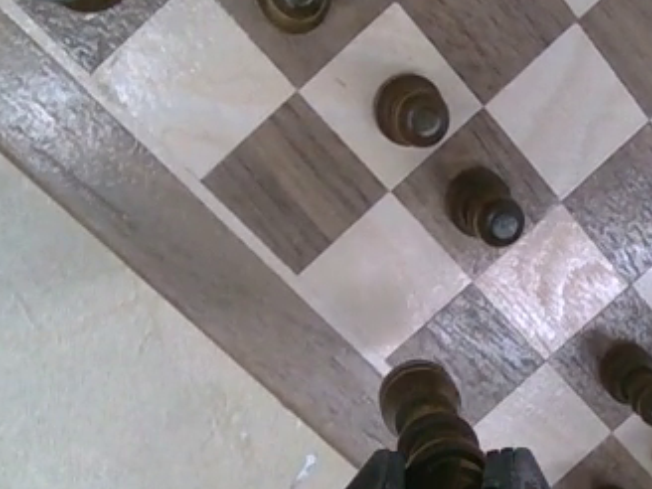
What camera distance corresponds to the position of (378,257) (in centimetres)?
20.8

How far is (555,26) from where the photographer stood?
197mm

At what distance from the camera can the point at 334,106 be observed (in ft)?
0.654

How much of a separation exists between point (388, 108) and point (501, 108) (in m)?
0.030

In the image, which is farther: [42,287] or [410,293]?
[42,287]

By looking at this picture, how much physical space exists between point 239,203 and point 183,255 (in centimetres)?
1.7

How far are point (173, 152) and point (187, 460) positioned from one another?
9.1 cm

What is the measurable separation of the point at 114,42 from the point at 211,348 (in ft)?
0.271

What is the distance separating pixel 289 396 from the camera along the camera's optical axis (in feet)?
0.708

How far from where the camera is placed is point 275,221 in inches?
8.08

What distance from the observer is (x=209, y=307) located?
20.9cm

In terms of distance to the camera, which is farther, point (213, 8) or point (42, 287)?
point (42, 287)

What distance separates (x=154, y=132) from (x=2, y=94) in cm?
3.0

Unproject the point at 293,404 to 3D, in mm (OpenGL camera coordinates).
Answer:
(-8, -40, -216)

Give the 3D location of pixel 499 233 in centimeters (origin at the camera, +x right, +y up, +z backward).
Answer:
(4.2, 0.3, -20.3)

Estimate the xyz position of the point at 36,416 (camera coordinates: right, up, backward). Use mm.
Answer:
(-74, -45, -239)

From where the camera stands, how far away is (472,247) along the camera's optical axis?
0.209m

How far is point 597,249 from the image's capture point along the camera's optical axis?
0.211 metres

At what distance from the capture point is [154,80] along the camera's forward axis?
0.197 metres

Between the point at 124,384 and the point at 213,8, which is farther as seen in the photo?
the point at 124,384

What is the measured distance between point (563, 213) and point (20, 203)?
0.132 metres
